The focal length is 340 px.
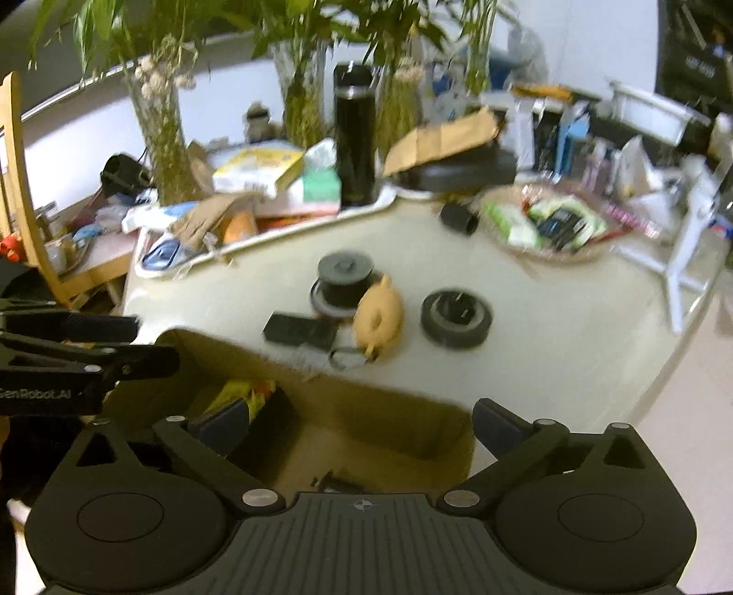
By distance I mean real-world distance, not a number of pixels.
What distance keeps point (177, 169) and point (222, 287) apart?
281 mm

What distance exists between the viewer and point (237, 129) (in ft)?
2.988

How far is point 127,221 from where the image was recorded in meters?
0.489

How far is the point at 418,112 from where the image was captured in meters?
0.640

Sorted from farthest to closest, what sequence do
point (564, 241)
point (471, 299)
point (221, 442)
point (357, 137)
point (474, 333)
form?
point (357, 137)
point (564, 241)
point (471, 299)
point (474, 333)
point (221, 442)

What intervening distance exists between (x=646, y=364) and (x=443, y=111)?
0.666 m

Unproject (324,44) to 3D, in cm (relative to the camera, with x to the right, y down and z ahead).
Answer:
(-6.6, -47.0, 44.8)

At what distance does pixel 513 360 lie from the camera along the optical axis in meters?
0.308

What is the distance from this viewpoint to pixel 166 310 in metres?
0.378

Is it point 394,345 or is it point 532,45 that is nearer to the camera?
point 394,345

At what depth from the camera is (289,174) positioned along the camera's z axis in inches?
18.40

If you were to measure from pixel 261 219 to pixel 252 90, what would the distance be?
2.249 feet

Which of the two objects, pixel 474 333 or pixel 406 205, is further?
pixel 406 205

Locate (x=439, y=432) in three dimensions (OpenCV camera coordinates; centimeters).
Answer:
(4.8, 7.2, 20.3)

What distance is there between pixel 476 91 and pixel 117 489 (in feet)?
3.034

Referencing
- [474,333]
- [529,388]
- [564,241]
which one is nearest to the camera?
[529,388]

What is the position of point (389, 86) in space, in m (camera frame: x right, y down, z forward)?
(0.055, -0.487, 0.603)

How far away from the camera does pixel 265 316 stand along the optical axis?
366 millimetres

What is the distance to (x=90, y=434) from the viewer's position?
0.212 ft

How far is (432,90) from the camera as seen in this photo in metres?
1.080

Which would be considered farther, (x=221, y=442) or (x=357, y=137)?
(x=357, y=137)

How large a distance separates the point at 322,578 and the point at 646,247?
67.2 centimetres

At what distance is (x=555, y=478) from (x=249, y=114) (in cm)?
101.1
